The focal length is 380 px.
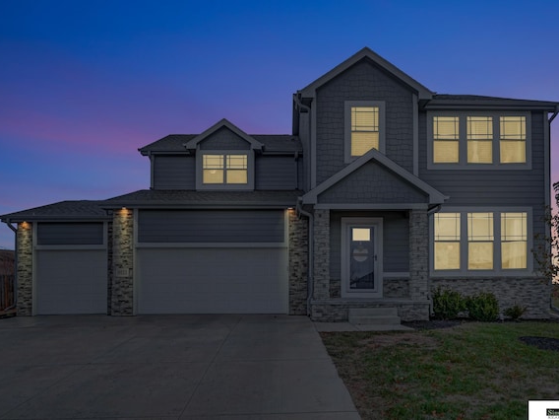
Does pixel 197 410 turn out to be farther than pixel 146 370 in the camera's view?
No

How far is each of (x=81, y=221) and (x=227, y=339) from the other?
744 cm

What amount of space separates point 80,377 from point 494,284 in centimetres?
1163

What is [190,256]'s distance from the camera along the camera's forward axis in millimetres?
12425

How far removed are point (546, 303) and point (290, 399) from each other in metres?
10.8

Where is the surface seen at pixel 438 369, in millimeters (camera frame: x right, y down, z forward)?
(2571, 2568, 6023)

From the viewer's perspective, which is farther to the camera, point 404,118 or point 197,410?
point 404,118

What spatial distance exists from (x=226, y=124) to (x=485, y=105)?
346 inches

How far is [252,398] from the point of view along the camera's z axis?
508 cm

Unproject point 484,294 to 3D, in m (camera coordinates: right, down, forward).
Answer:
(6.40, 2.62, 11.59)

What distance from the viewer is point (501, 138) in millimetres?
12208

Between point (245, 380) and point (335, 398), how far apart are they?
153 cm

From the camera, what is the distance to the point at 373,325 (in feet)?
33.4

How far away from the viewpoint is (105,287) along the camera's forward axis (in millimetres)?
12856

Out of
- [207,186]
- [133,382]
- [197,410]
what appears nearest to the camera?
[197,410]

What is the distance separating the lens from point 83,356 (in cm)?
744

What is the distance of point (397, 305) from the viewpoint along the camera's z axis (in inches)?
421

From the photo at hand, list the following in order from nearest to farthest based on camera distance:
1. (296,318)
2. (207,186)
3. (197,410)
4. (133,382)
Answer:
(197,410) < (133,382) < (296,318) < (207,186)

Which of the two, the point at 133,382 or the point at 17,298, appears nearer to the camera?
the point at 133,382

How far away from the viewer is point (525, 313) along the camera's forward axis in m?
11.8

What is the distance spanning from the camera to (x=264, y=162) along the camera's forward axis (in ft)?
46.5

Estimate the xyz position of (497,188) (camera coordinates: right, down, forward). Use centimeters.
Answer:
(711, -69, 1212)

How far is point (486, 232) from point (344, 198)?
17.0 feet
